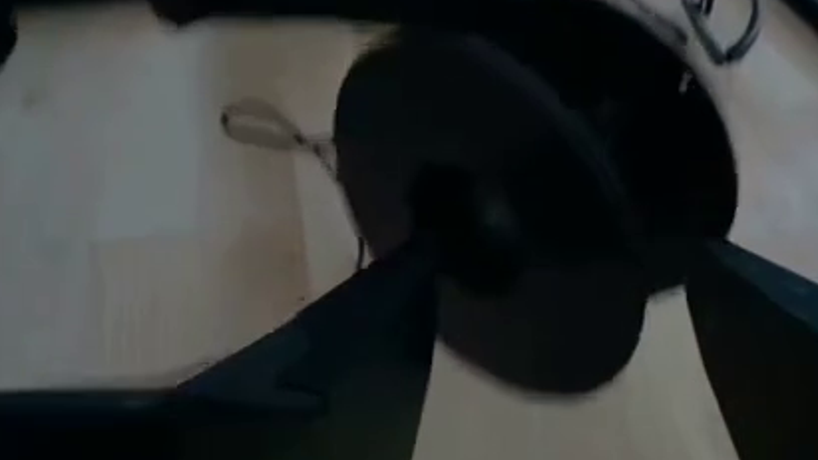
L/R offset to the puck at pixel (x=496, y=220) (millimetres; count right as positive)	-11
